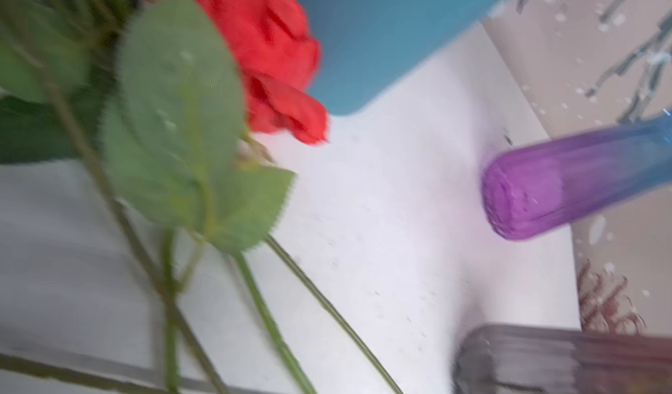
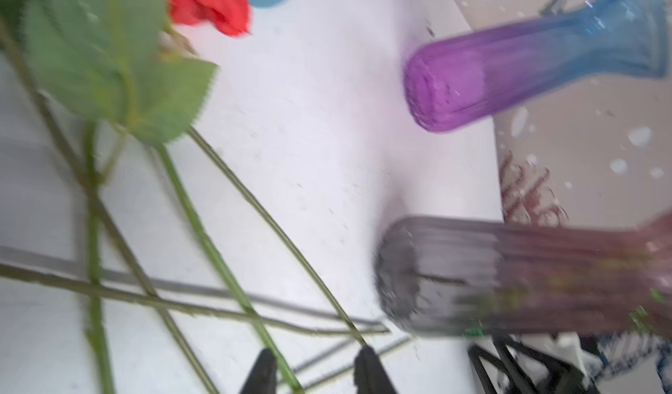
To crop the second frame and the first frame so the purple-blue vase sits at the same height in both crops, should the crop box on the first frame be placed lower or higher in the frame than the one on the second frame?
Lower

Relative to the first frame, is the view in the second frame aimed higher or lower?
Lower

